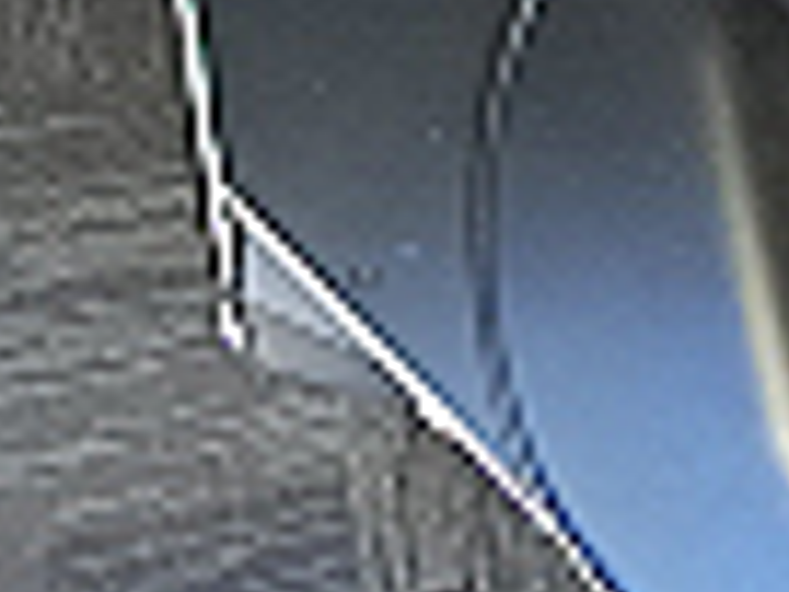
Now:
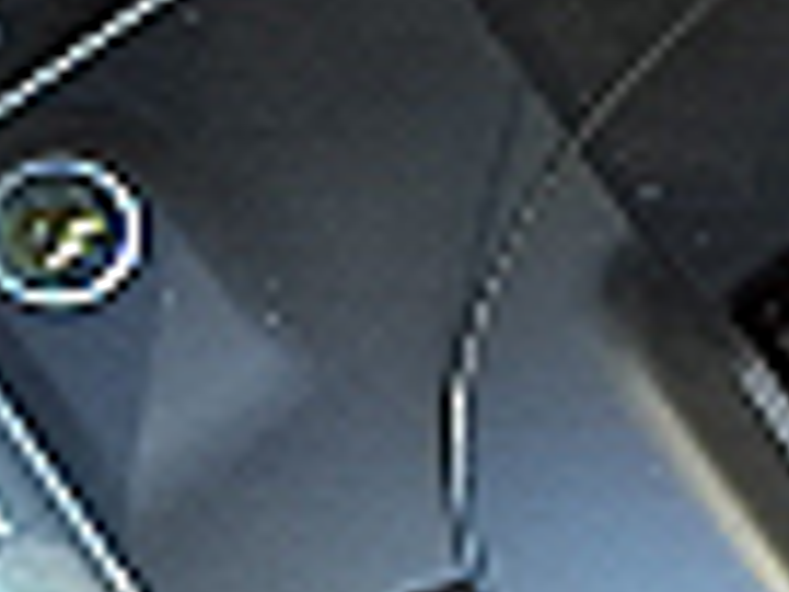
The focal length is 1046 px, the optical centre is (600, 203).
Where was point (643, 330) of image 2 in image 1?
[728, 13]
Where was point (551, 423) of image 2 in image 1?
[612, 52]
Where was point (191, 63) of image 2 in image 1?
out of view
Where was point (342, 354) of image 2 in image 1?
out of view
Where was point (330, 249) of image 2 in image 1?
out of view
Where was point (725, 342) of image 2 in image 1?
out of view
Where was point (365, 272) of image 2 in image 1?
out of view
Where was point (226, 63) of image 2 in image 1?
out of view
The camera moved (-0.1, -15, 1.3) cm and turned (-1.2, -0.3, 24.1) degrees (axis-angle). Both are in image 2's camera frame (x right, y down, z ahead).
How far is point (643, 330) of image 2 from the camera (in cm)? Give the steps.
In image 1: (728, 13)
Lens distortion: small
Without the rotation = (728, 13) rotated by (1.2, 0.3, -24.1) degrees = (640, -46)
Disparity in y = -46 - 330 = -376 px
Pixels from centre = -46 - 203 = -249 px
Depth = (focal length * move down - pixels from centre * move ahead) / disparity = (1046 * (-15) - (-249) * 1.3) / (-376) = (-15690 - (-323.7)) / (-376) = -15366.3 / (-376) = 40.9 cm
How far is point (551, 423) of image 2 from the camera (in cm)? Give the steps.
In image 1: (612, 52)
Lens distortion: small
Without the rotation = (612, 52) rotated by (1.2, 0.3, -24.1) degrees = (550, 37)
Disparity in y = 37 - 423 = -386 px
Pixels from centre = 37 - 203 = -166 px
Depth = (focal length * move down - pixels from centre * move ahead) / disparity = (1046 * (-15) - (-166) * 1.3) / (-386) = (-15690 - (-215.8)) / (-386) = -15474.2 / (-386) = 40.1 cm
